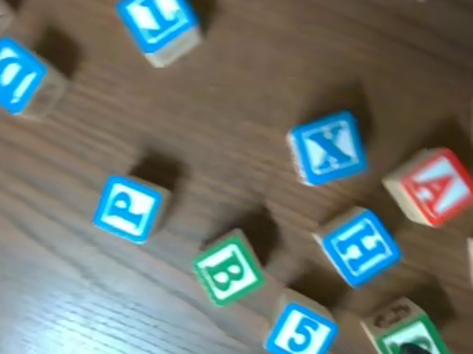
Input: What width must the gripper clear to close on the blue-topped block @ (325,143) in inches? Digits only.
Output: 1.4
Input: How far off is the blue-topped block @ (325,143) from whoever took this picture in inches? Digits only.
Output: 8.7
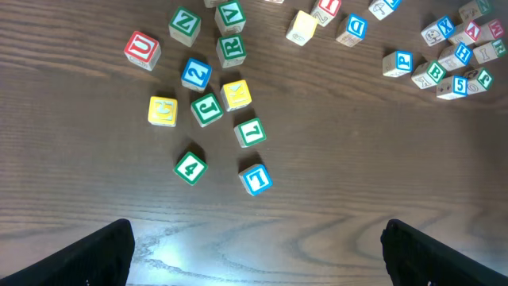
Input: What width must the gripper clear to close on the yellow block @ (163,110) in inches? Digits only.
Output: 1.2
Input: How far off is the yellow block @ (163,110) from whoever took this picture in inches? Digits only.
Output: 11.9
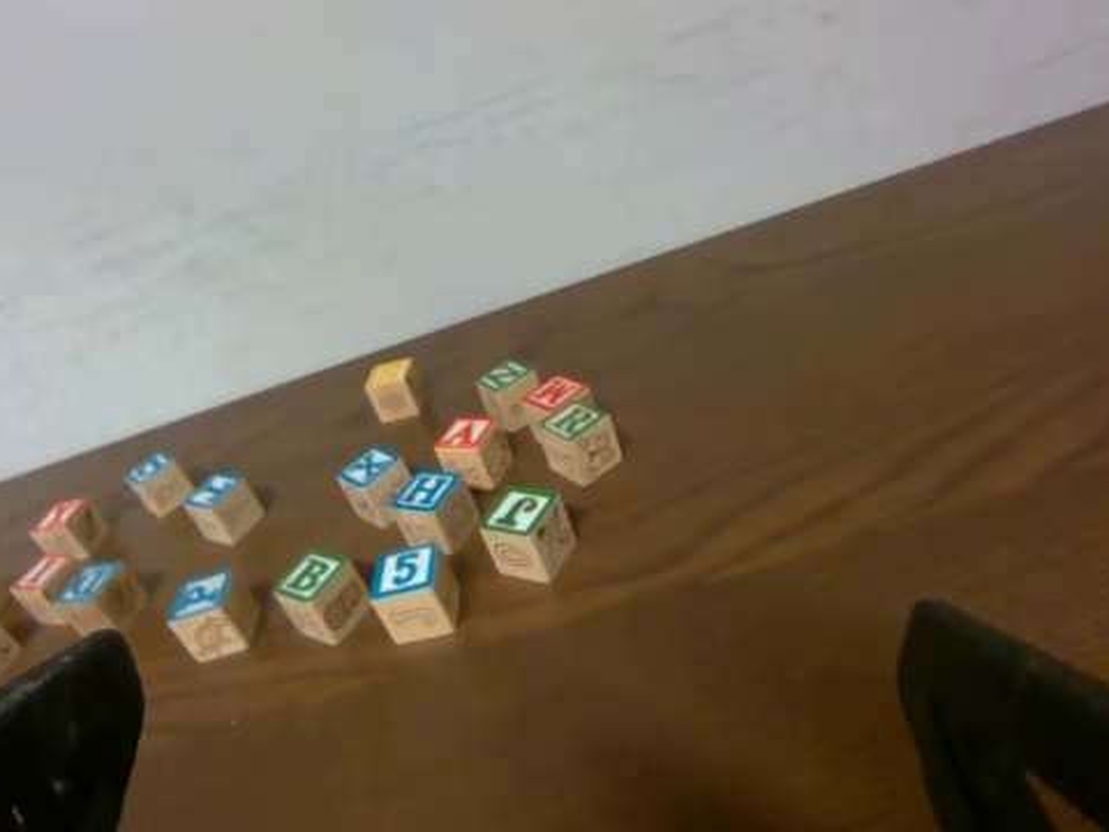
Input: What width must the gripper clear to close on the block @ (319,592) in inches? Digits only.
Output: 1.6
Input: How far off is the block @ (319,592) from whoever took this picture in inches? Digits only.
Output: 13.6
